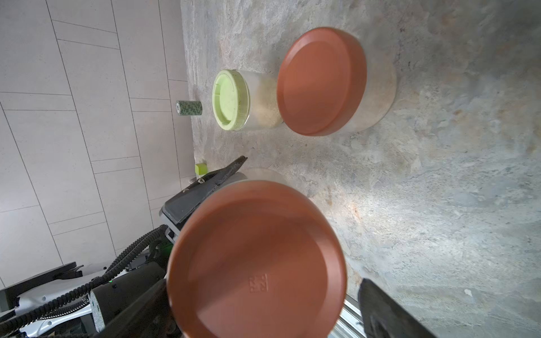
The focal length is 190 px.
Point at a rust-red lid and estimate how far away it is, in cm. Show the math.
Pixel: (257, 263)
Endpoints: (169, 258), (344, 258)
Size in pixels = 344 - 169 = 175 px
Physical size ≈ 7.6 cm
Distance = focal length · physical size / size in pixels = 190 · 7.6 / 175 = 8.3 cm
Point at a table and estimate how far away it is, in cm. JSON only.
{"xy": [439, 175], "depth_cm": 20.0}
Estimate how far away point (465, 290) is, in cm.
20.1
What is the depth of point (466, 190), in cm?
18.7
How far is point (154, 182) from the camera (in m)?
0.730
